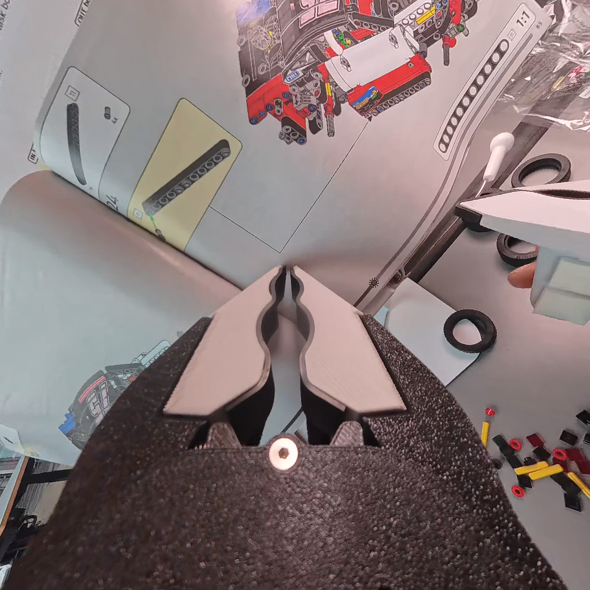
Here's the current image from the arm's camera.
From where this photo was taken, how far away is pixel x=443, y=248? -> About 0.307 meters.
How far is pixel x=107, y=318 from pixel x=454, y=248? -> About 0.342 meters.
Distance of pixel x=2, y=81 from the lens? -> About 0.120 meters.
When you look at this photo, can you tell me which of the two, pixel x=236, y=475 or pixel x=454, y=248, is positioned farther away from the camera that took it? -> Pixel x=454, y=248.
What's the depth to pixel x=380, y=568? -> About 0.038 meters.
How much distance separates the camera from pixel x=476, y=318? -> About 0.249 meters.
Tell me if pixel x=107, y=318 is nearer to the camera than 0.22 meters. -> Yes.
